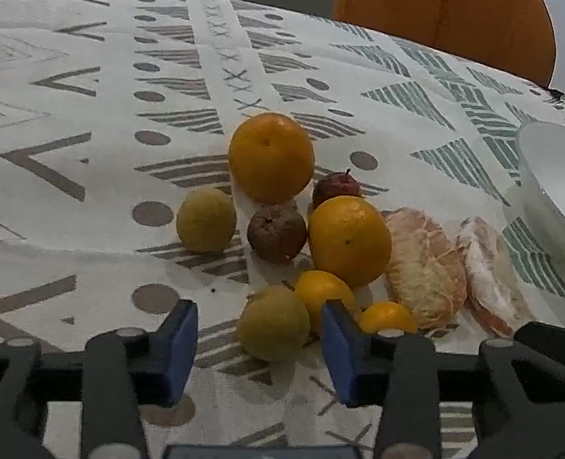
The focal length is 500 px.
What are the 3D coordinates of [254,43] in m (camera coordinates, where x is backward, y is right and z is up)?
(-0.391, -0.022, 0.153)

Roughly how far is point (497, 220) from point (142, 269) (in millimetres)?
216

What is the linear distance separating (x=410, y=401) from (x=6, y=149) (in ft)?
0.707

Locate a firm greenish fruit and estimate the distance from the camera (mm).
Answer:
(272,321), 174 mm

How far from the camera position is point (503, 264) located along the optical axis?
248mm

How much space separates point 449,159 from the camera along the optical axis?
0.334m

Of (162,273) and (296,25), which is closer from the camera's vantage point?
(162,273)

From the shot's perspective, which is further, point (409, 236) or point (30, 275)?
point (409, 236)

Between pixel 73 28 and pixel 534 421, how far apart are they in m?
0.383

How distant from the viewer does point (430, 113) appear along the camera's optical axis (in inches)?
15.11

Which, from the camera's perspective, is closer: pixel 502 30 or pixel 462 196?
pixel 462 196

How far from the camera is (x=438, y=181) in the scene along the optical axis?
1.003 ft

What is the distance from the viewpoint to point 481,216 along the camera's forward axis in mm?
293

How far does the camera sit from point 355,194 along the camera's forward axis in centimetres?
25.0

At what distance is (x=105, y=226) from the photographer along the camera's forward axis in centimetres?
20.6

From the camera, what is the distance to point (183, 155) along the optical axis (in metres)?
0.245

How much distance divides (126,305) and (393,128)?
0.779 feet

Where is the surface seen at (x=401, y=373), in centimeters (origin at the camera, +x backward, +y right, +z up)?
(-8.8, 2.2, -2.7)
